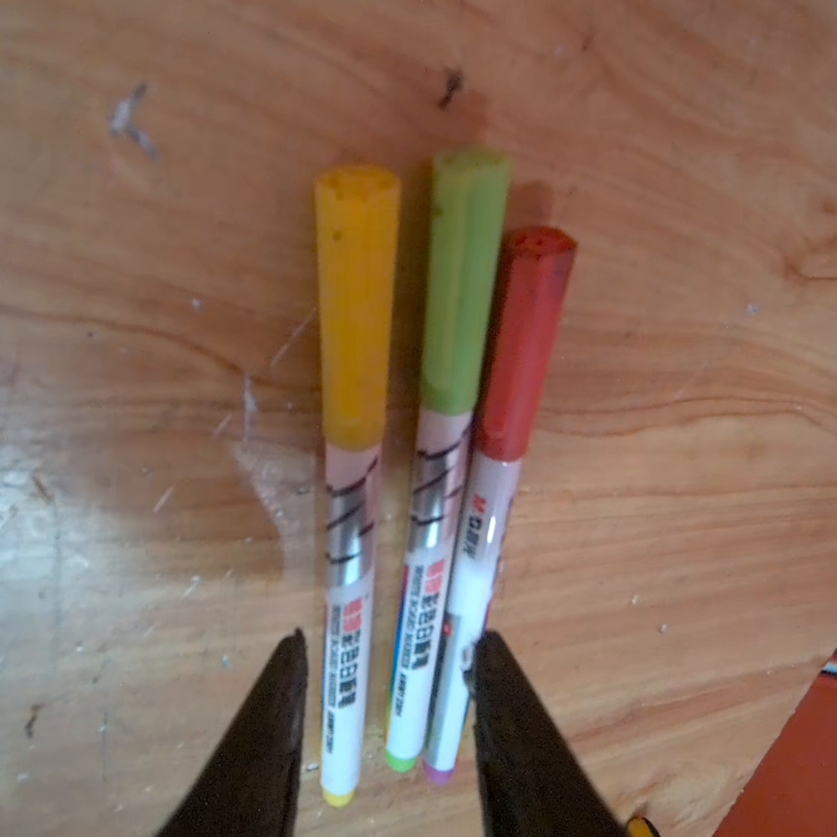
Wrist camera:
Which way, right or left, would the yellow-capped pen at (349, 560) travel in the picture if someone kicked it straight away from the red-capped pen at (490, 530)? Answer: left
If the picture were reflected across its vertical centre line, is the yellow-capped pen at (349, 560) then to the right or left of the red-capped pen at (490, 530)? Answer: right
